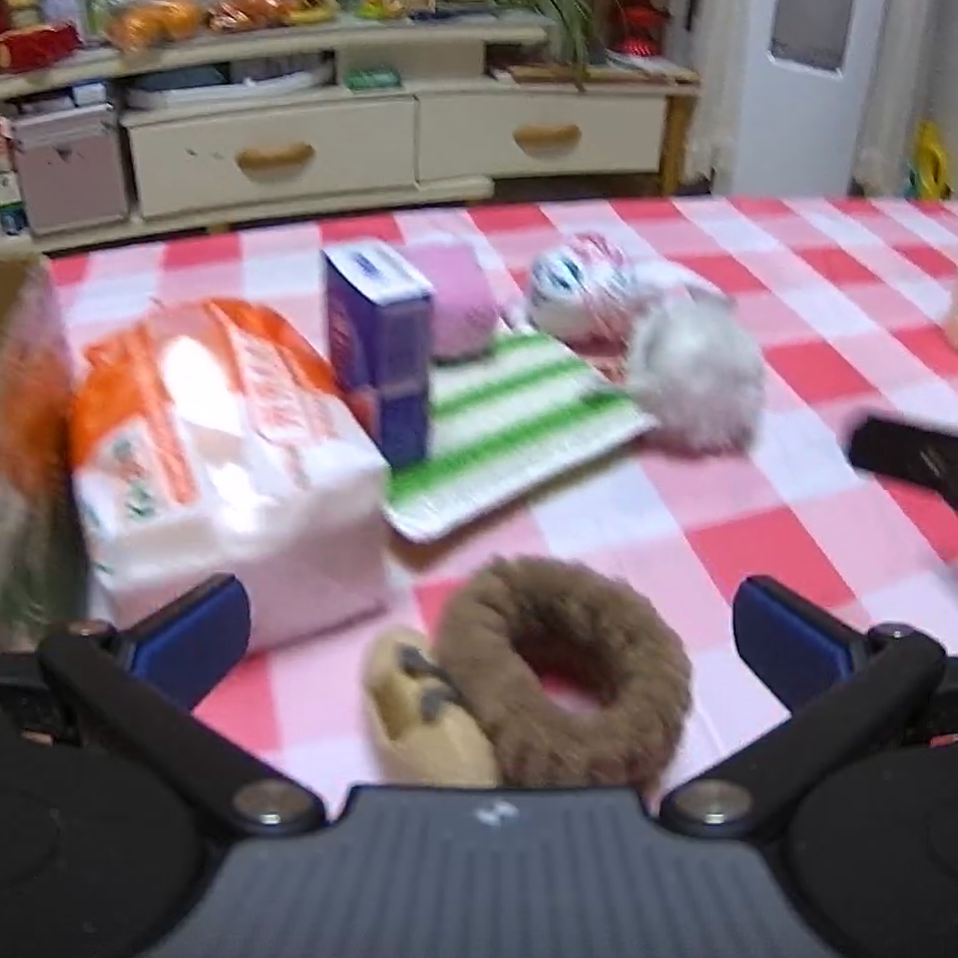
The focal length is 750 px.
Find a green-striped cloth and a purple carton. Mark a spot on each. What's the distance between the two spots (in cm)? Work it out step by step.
Green-striped cloth: pixel (510, 432), depth ~ 29.3 cm
Purple carton: pixel (379, 347), depth ~ 23.8 cm
Gap in the image plane ~ 5.2 cm
Depth gap = 29.3 - 23.8 = 5.5 cm
Distance = sqrt(gap in the image plane**2 + depth gap**2) = sqrt(5.2**2 + 5.5**2) = 7.6 cm
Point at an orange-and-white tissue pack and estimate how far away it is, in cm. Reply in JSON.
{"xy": [216, 455], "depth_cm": 20.2}
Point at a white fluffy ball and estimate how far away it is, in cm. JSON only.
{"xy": [694, 374], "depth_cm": 29.6}
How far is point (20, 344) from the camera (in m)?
0.189
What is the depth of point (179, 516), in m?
0.190
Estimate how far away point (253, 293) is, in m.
0.409
